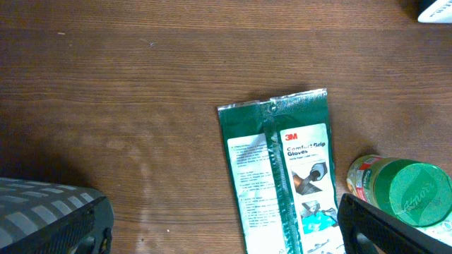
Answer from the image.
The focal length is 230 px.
> how far is the green glove pack located at x=275, y=129 in front of gripper along the direction its pointing
Measure in meters.
0.197 meters
> How far left or right should I steer the arm to line up with the green glove pack located at x=275, y=129 (meters)?
0.064 meters to the right
> Measure the sideways offset of the green-lidded jar located at x=404, y=185 from the jaws. Measure in meters.
0.178 meters to the right
> Given the gripper's current pointing direction, how far ahead of the fingertips is the green-lidded jar located at x=404, y=185 (meters)?
0.108 meters
